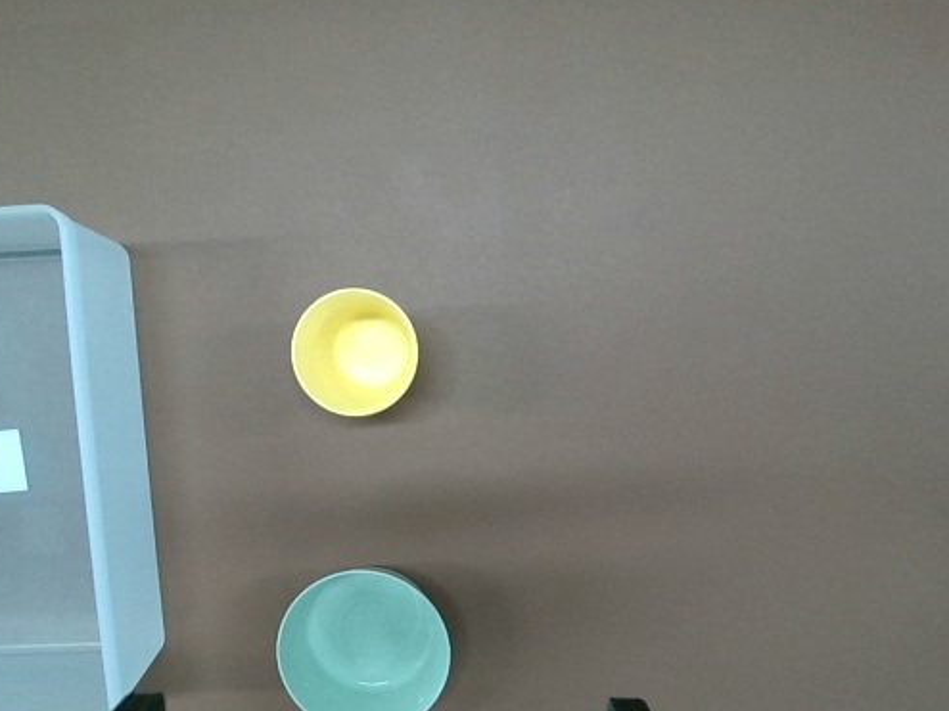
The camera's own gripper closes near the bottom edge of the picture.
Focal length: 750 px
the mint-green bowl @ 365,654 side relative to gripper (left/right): Left.
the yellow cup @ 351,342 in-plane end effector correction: Left: 5 cm; up: 9 cm.
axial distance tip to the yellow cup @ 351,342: 37 cm.
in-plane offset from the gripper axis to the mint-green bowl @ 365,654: Left: 4 cm; down: 14 cm.
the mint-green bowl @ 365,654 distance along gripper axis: 39 cm.
